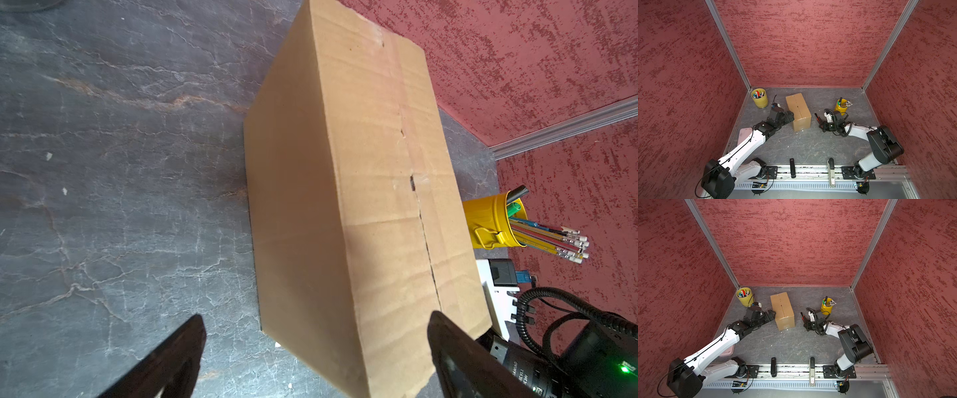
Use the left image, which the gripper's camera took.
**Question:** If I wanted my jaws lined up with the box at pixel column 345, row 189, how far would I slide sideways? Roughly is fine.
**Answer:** 18 millimeters right

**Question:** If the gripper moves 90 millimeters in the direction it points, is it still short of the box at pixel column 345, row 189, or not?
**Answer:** Nope

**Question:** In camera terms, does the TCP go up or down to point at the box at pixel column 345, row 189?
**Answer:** Up

